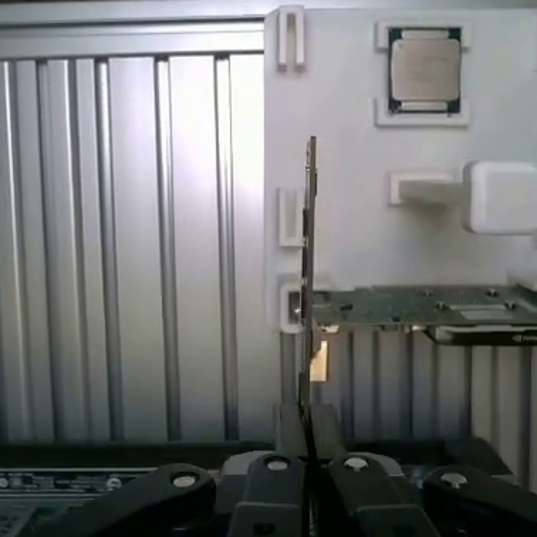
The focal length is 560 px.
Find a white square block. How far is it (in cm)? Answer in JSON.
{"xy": [502, 191], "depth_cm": 21.5}
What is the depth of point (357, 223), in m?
0.358
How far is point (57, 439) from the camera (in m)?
0.378
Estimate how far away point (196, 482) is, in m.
0.099
